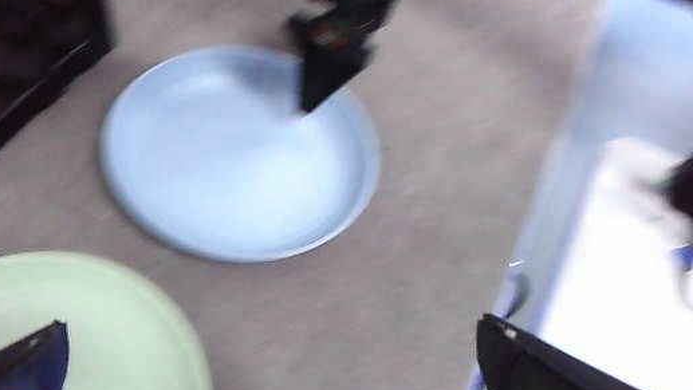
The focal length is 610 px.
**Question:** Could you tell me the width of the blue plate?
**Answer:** 20.6 centimeters

